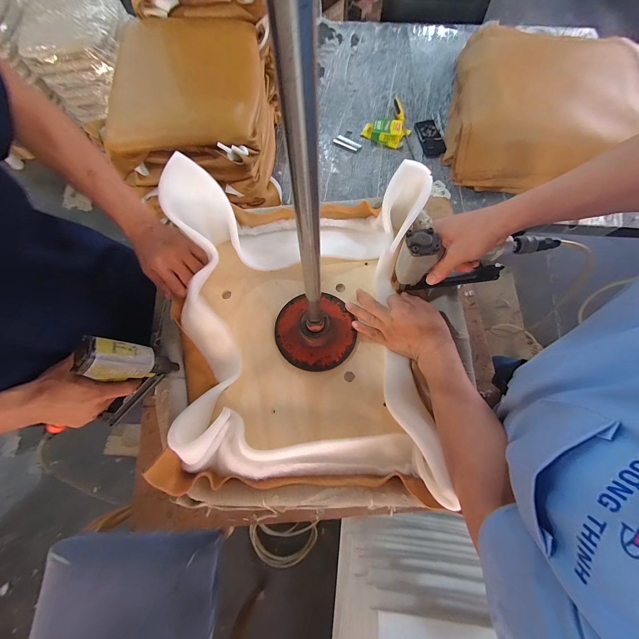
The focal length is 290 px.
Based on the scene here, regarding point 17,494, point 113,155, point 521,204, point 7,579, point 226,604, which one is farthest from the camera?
point 17,494

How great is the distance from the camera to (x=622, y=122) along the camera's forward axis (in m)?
0.892

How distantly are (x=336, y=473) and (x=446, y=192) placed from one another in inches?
40.07

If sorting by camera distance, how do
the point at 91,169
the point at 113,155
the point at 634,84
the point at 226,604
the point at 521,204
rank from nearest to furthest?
the point at 521,204, the point at 91,169, the point at 113,155, the point at 634,84, the point at 226,604

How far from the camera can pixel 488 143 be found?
3.149 feet

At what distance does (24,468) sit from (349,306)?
2045 millimetres

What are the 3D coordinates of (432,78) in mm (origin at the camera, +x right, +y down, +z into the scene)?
(477, -1016, 1206)

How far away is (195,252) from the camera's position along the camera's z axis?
0.500 metres

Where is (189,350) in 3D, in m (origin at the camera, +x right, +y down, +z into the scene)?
(-0.230, 0.055, 0.507)

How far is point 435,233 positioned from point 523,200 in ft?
0.356

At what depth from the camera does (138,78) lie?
0.801m

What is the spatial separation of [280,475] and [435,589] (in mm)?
518

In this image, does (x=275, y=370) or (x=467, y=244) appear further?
(x=275, y=370)

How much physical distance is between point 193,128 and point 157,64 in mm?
185

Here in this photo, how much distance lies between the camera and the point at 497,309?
4.619 ft

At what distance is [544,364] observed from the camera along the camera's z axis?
318 mm

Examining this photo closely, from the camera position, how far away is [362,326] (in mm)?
511

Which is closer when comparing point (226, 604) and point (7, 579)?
point (226, 604)

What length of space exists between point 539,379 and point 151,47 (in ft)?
3.897

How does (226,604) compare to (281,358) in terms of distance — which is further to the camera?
(226,604)

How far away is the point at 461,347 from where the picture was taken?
0.486 m

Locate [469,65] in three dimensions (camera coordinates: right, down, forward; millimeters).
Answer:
(534, -903, 1018)

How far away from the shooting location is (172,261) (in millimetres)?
471
